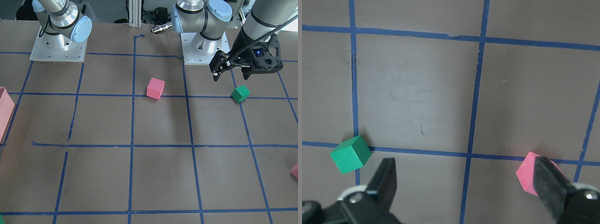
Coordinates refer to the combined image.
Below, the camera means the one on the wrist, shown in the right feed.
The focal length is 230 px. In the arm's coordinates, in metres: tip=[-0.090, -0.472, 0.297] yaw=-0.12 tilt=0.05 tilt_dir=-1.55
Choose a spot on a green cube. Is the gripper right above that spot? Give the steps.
Green cube: pixel (349, 154)
Where the gripper would land: (456, 86)
Error right in the image ≈ -0.204 m
Error up in the image ≈ -0.116 m
Image right, in the arm's axes = (cos(yaw), sin(yaw)) = (cos(-0.12), sin(-0.12)) = (0.993, -0.120)
Image up, in the arm's axes = (-sin(yaw), cos(yaw)) = (0.120, 0.993)
Move = error right × image right + error up × image up = -0.204 × (0.993, -0.120) + (-0.116) × (0.120, 0.993) = (-0.216, -0.091) m
Goal = tip + move = (-0.090, -0.472) + (-0.216, -0.091) = (-0.306, -0.563) m
Distance to move = √((-0.216)² + (-0.091)²) = 0.234 m
Lined up (within 0.02 m)? 0.234 ≥ 0.02, so no
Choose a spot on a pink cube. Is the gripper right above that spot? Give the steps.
Pink cube: pixel (527, 171)
Where the gripper would land: (456, 86)
Error right in the image ≈ 0.137 m
Error up in the image ≈ -0.167 m
Image right, in the arm's axes = (cos(yaw), sin(yaw)) = (cos(-0.12), sin(-0.12)) = (0.993, -0.120)
Image up, in the arm's axes = (-sin(yaw), cos(yaw)) = (0.120, 0.993)
Move = error right × image right + error up × image up = 0.137 × (0.993, -0.120) + (-0.167) × (0.120, 0.993) = (0.116, -0.182) m
Goal = tip + move = (-0.090, -0.472) + (0.116, -0.182) = (0.026, -0.654) m
Distance to move = √(0.116² + (-0.182)²) = 0.216 m
Lined up (within 0.02 m)? 0.216 ≥ 0.02, so no
